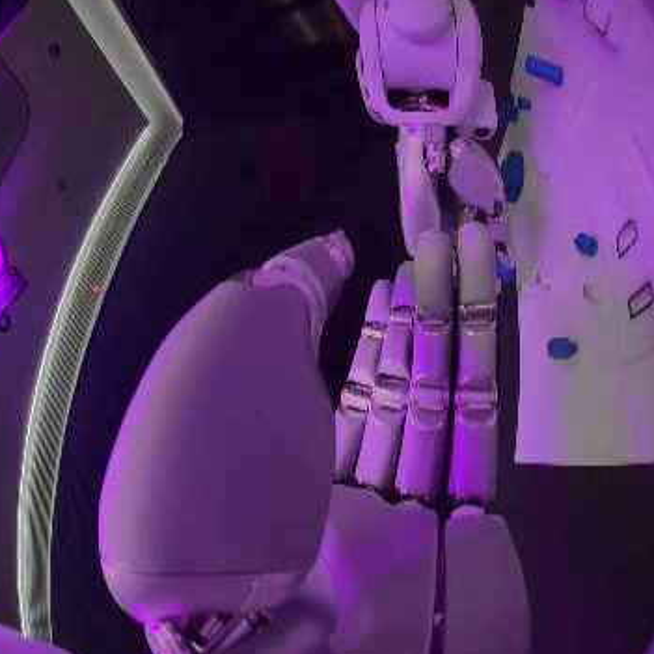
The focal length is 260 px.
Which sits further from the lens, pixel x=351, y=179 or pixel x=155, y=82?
pixel x=155, y=82

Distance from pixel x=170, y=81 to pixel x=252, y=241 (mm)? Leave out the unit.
1160

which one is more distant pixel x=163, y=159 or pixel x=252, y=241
pixel x=163, y=159

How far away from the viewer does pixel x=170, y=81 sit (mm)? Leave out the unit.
1072

